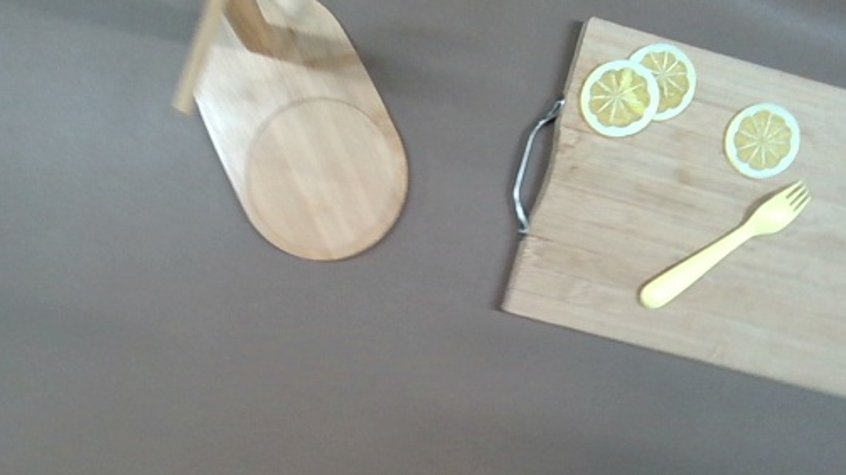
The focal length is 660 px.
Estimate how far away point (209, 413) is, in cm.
56.5
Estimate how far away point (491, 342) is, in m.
0.559
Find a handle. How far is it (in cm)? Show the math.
Position in the image: (673, 282)
Endpoints: (643, 302), (749, 231)
Span in pixels = sqrt((749 - 643)^2 + (302 - 231)^2) = 128 px
Physical span ≈ 10.4 cm
Depth = focal length * physical span / span in pixels = 660 * 10.4 / 128 = 53.6 cm
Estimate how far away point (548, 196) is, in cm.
52.8
